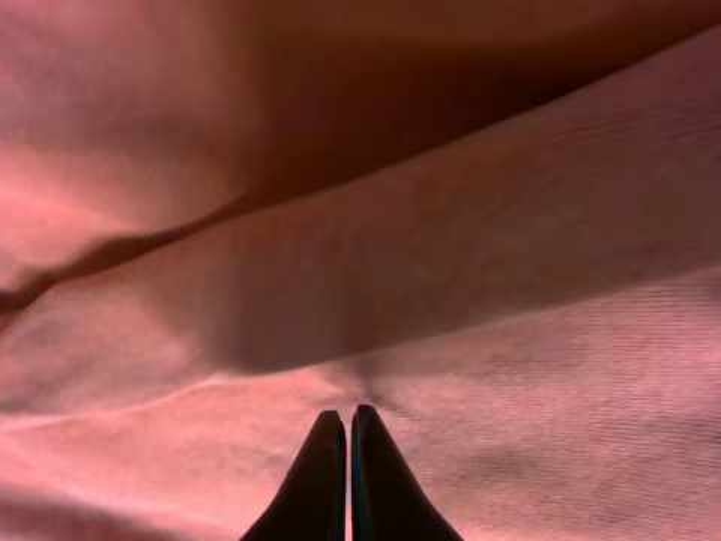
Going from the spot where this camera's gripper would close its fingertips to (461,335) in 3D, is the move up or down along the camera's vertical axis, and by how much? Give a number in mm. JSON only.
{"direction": "up", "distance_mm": 22}

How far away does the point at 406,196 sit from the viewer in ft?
0.257

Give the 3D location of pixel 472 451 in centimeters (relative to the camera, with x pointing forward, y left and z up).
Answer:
(10.3, -2.3, -3.8)

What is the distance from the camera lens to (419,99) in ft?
0.250

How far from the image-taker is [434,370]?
99mm

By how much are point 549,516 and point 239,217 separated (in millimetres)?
87

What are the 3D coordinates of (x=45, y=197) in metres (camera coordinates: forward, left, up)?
(0.096, 0.064, 0.015)

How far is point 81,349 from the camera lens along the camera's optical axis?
4.28 inches

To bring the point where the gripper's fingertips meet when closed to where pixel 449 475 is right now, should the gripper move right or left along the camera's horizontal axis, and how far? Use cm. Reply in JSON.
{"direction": "right", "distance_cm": 2.3}

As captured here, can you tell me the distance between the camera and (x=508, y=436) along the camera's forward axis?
0.325ft

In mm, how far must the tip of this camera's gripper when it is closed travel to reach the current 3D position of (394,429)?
15

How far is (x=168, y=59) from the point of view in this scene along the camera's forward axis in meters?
0.079

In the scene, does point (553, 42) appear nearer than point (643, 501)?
Yes

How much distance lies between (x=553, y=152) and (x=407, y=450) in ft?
0.227

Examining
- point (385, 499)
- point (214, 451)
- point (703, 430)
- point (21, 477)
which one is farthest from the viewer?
point (21, 477)

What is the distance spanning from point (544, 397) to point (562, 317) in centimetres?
1.8

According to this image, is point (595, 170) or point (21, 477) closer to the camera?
point (595, 170)

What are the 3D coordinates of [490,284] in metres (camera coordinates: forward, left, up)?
(0.081, -0.021, -0.002)

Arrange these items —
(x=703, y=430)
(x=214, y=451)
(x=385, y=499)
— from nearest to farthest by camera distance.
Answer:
1. (x=385, y=499)
2. (x=703, y=430)
3. (x=214, y=451)

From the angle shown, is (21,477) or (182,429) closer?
(182,429)

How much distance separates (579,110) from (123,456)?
13.3 centimetres

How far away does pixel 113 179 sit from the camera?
0.091 metres

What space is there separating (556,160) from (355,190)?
0.102ft

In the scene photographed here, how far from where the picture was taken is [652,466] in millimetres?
91

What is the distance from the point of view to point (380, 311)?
0.289 feet

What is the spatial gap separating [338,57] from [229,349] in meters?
0.059

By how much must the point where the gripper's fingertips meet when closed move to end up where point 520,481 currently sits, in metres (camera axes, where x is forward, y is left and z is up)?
(0.007, -0.037, -0.009)
